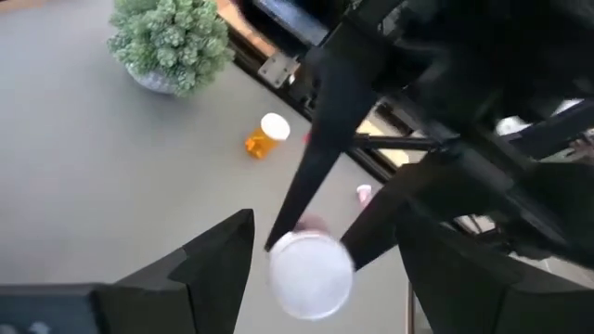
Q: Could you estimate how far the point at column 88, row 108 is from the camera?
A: 356 millimetres
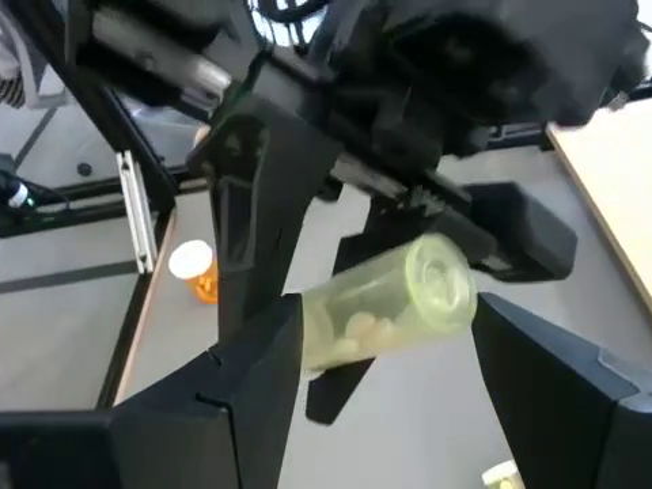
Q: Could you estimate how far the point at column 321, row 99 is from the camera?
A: 128 millimetres
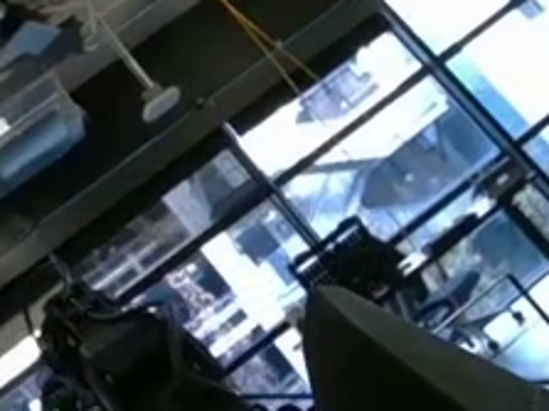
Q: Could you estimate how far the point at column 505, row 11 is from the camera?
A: 4687 millimetres
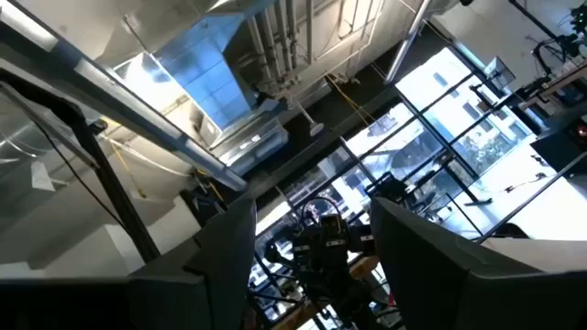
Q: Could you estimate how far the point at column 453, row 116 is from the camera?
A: 4245 millimetres
